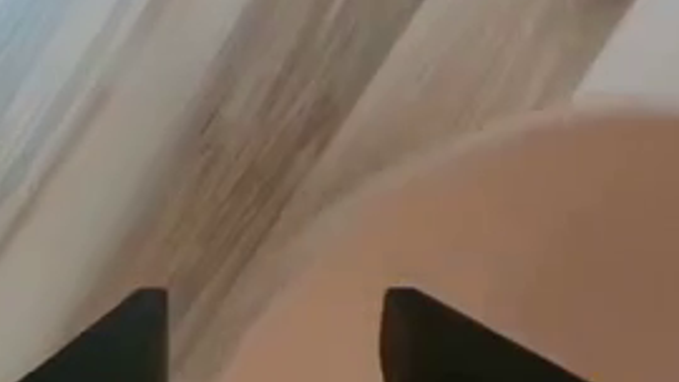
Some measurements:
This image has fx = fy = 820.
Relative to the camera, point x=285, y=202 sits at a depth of 19 centimeters.
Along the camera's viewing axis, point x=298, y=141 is 19 centimeters out.
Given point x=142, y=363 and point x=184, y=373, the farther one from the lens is point x=184, y=373.
